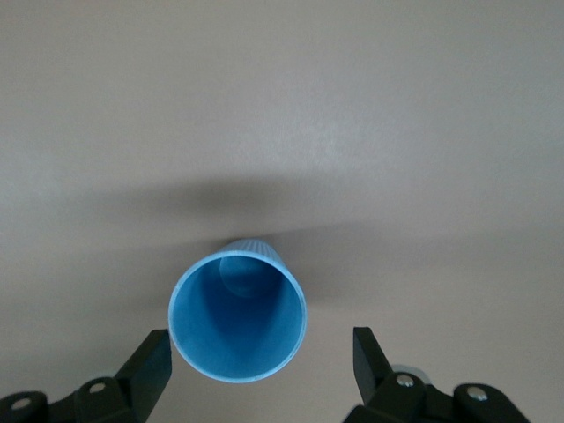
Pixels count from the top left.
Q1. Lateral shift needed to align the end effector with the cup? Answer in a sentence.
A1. The lateral shift required before the jaws line up with the cup is 27 millimetres to the left.

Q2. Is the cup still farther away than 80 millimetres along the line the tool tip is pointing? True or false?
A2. True

